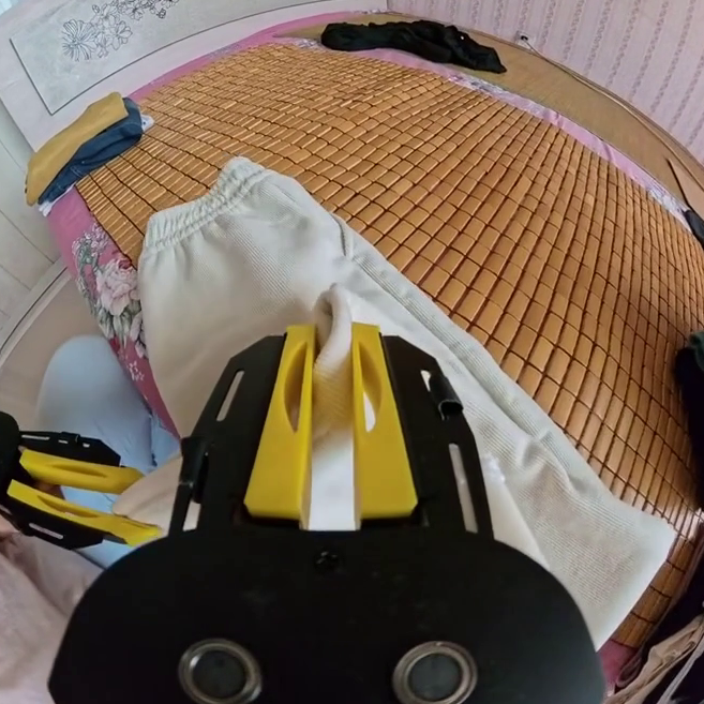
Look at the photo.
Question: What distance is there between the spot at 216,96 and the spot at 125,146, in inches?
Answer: 10.7

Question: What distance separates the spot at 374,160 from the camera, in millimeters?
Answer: 424

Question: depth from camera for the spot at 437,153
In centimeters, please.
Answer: 43.9

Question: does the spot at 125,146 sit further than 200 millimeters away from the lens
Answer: yes

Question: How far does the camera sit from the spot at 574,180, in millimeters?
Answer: 437

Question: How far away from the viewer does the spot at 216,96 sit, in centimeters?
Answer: 54.4

